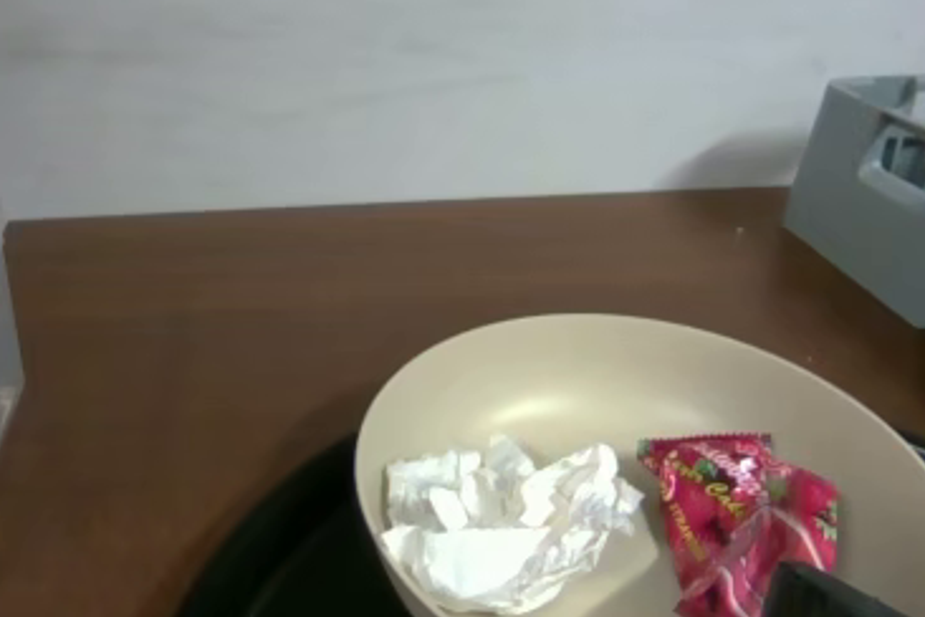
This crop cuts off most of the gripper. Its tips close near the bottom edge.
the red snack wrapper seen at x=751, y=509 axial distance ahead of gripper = 16.9cm
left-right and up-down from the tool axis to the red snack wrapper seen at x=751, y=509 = right by 14.1cm; down by 12.2cm
